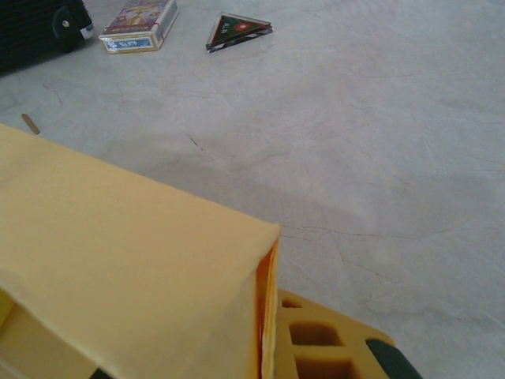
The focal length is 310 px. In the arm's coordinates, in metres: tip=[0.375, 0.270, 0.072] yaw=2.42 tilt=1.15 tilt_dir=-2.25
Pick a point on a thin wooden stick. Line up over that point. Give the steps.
Thin wooden stick: at (25, 116)
Spot straight below the gripper: (269, 351)
Offset right in the picture ≈ -0.209 m
Offset up in the picture ≈ 0.196 m
Picture right, in the arm's axes = (cos(yaw), sin(yaw)) = (cos(2.42), sin(2.42)) = (-0.751, 0.661)
Picture up, in the arm's axes = (-sin(yaw), cos(yaw)) = (-0.661, -0.751)
Move = offset right × picture right + offset up × picture up = -0.209 × (-0.751, 0.661) + 0.196 × (-0.661, -0.751) = (0.027, -0.285) m
Goal = tip + move = (0.375, 0.270) + (0.027, -0.285) = (0.402, -0.015) m
Length of the move = √(0.027² + (-0.285)²) = 0.286 m
Already lined up (within 0.02 m)? 0.286 ≥ 0.02, so no
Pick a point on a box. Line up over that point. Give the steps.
Box: at (140, 27)
Spot straight below the gripper: (269, 351)
Offset right in the picture ≈ -0.114 m
Offset up in the picture ≈ 0.298 m
Picture right, in the arm's axes = (cos(yaw), sin(yaw)) = (cos(2.42), sin(2.42)) = (-0.751, 0.661)
Picture up, in the arm's axes = (-sin(yaw), cos(yaw)) = (-0.661, -0.751)
Move = offset right × picture right + offset up × picture up = -0.114 × (-0.751, 0.661) + 0.298 × (-0.661, -0.751) = (-0.111, -0.299) m
Goal = tip + move = (0.375, 0.270) + (-0.111, -0.299) = (0.264, -0.029) m
Length of the move = √((-0.111)² + (-0.299)²) = 0.319 m
Already lined up (within 0.02 m)? 0.319 ≥ 0.02, so no
